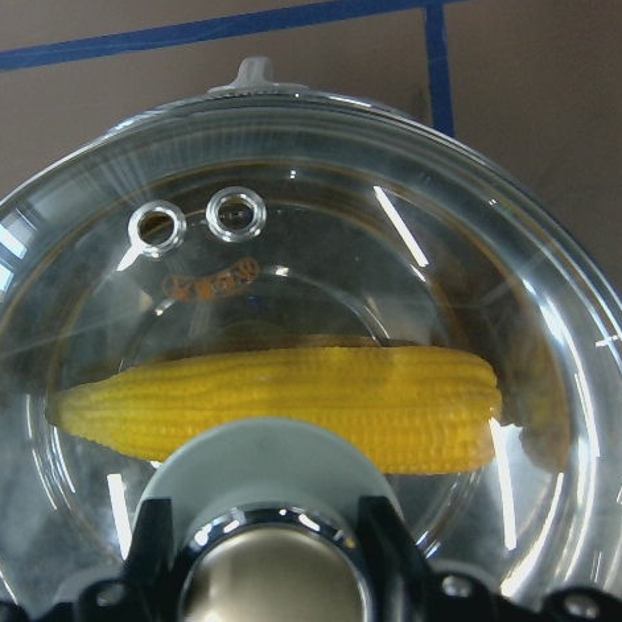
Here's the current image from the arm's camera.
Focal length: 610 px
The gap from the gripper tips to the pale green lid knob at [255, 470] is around 24 millimetres.
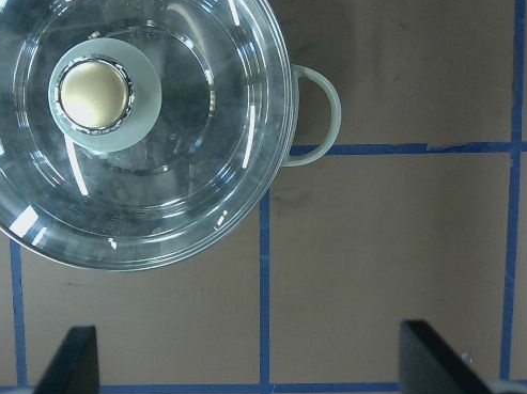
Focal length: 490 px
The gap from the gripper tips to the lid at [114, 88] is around 159 millimetres.
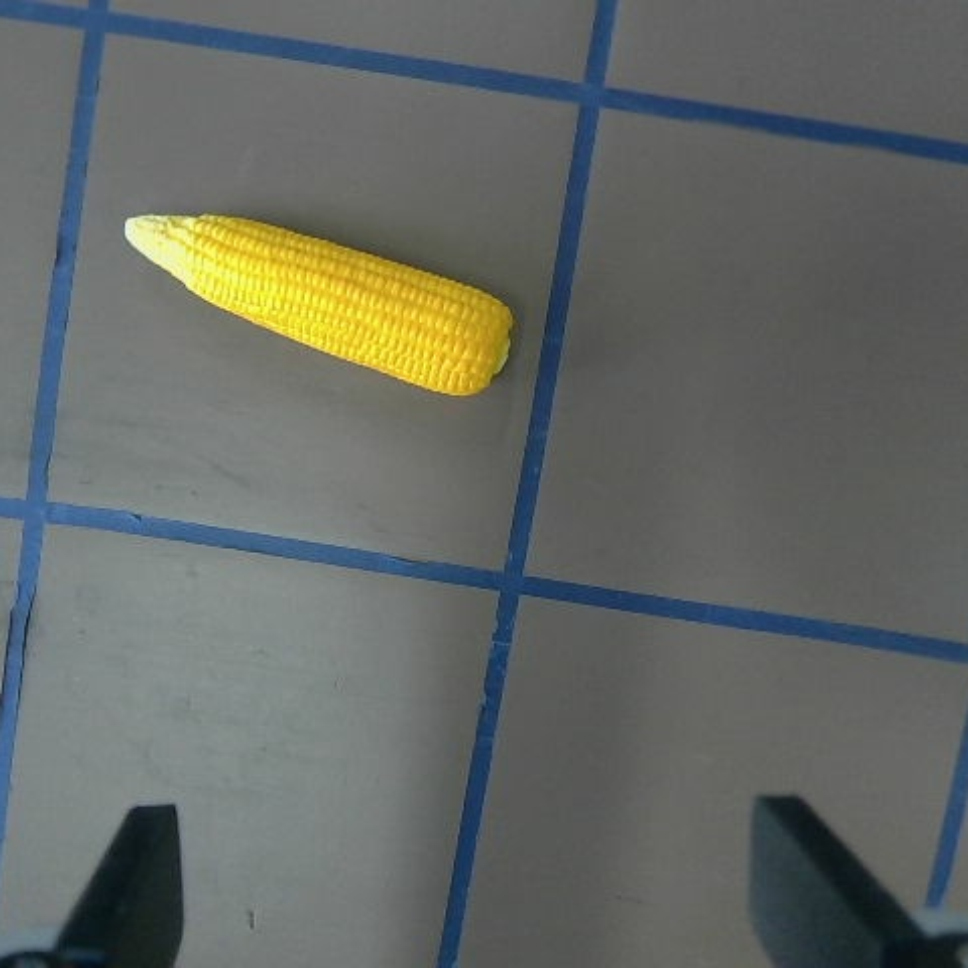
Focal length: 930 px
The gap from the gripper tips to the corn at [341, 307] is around 286 millimetres.
